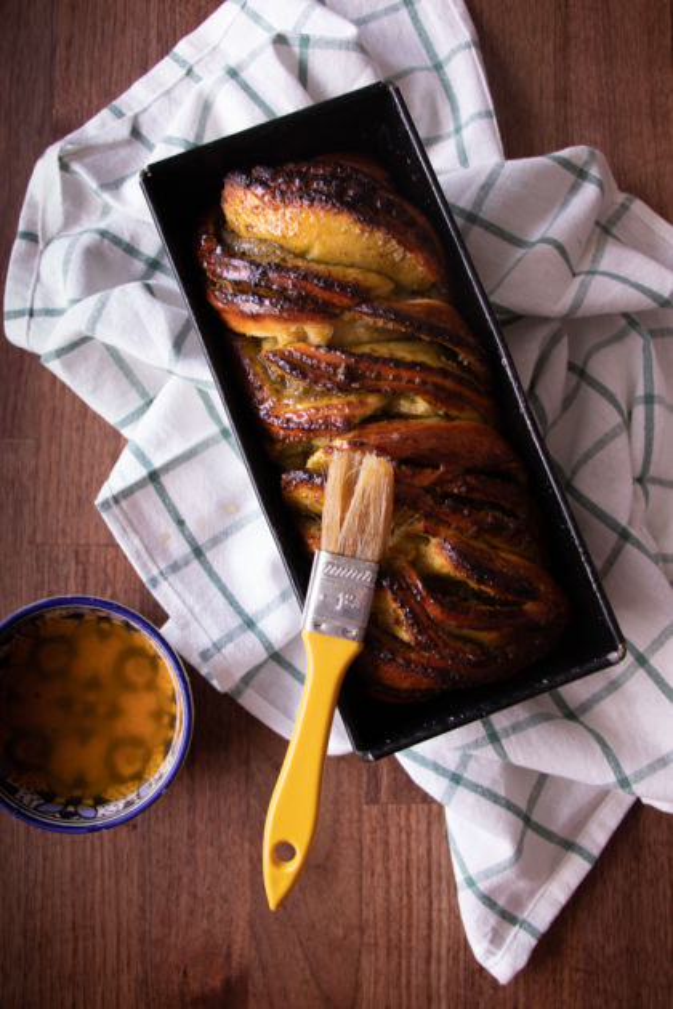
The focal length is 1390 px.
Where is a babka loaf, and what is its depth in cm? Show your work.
Position in the image: (386, 396)
Edge pixels: (276, 170), (502, 675)
Apparent size = √((502 - 276)² + (675 - 170)²) = 553 px
Real size ≈ 26.2 cm
Depth = focal length × real size / apparent size = 1390 × 26.2 / 553 = 65.9 cm
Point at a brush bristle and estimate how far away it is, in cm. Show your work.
Position in the image: (358, 505)
Edge pixels: (354, 556), (361, 452)
Apparent size = √((361 - 354)² + (556 - 452)²) = 104 px
Real size ≈ 4.7 cm
Depth = focal length × real size / apparent size = 1390 × 4.7 / 104 = 62.8 cm
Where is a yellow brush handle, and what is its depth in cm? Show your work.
Position in the image: (305, 763)
Edge pixels: (273, 910), (330, 635)
Apparent size = √((330 - 273)² + (910 - 635)²) = 281 px
Real size ≈ 12.8 cm
Depth = focal length × real size / apparent size = 1390 × 12.8 / 281 = 63.3 cm
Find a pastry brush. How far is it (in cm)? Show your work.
Position in the image: (327, 652)
Edge pixels: (273, 908), (369, 454)
Apparent size = √((369 - 273)² + (908 - 454)²) = 464 px
Real size ≈ 21.2 cm
Depth = focal length × real size / apparent size = 1390 × 21.2 / 464 = 63.5 cm
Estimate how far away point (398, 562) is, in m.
0.648
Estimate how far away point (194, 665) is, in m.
0.746
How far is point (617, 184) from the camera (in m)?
0.788
